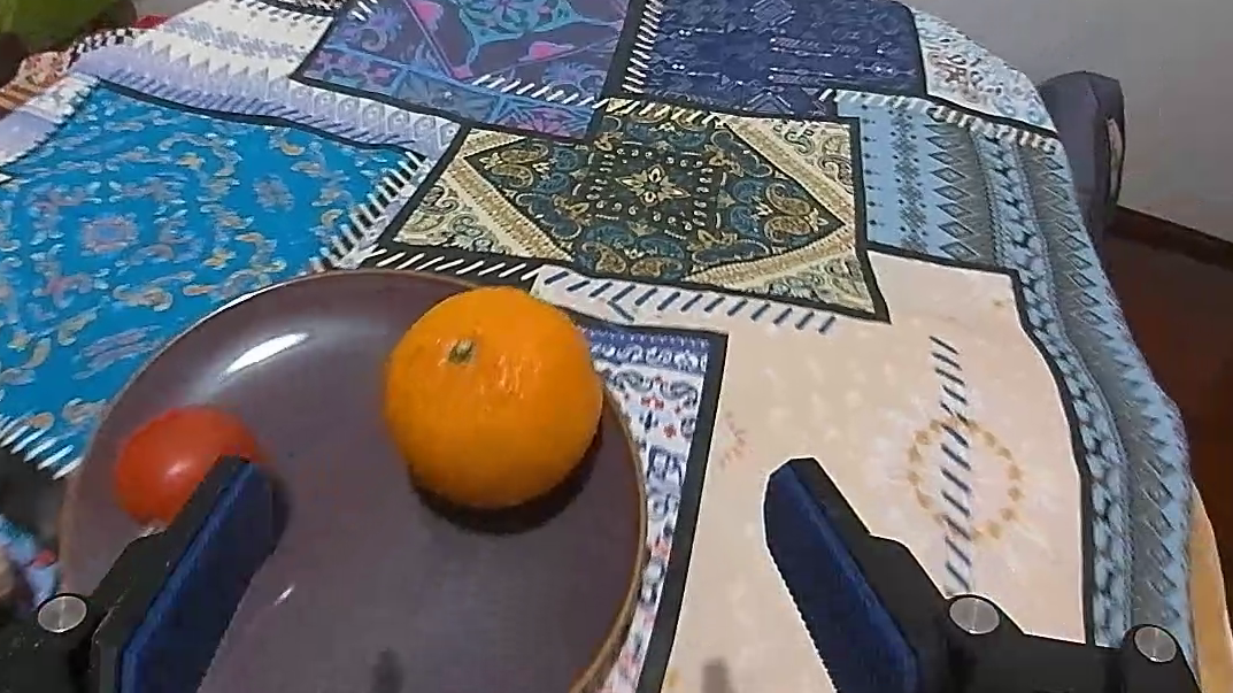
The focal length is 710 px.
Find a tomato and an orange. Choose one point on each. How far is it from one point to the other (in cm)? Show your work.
Tomato: pixel (179, 446), depth ≈ 19.6 cm
Orange: pixel (492, 399), depth ≈ 19.6 cm
Gap across the image ≈ 9.7 cm
Depth gap = 19.6 - 19.6 = 0.0 cm
Distance = √(gap across the image² + depth gap²) = √(9.7² + 0.0²) = 9.7 cm
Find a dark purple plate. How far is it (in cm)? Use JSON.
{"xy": [403, 648], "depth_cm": 19.3}
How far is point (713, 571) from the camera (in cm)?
21.5
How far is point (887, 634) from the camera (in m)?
0.069
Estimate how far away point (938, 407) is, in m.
0.251
